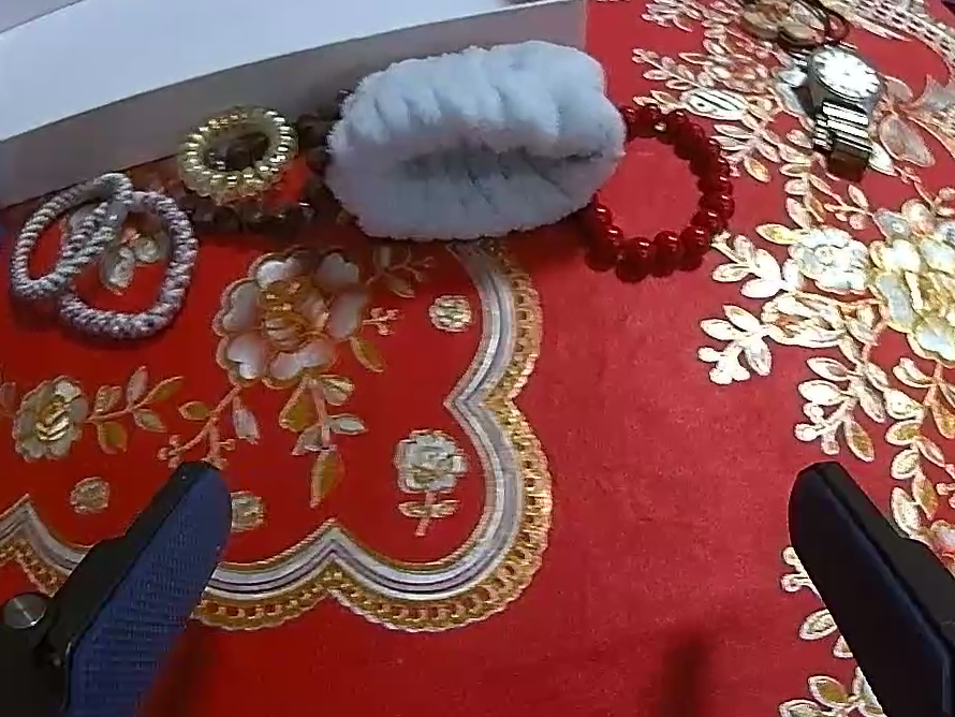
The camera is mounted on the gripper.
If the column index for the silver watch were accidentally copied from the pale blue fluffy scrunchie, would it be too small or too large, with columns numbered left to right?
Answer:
too small
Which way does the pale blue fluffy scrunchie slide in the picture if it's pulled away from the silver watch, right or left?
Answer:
left
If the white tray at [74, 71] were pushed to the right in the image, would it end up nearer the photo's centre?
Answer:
yes
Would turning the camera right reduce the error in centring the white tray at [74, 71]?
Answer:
no
